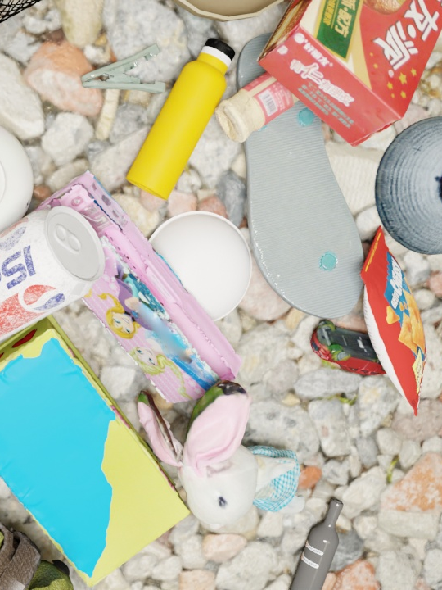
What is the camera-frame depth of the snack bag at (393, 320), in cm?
71.1
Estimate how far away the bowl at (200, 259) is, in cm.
70.0
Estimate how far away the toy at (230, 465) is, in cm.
69.6
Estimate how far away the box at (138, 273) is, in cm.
67.0
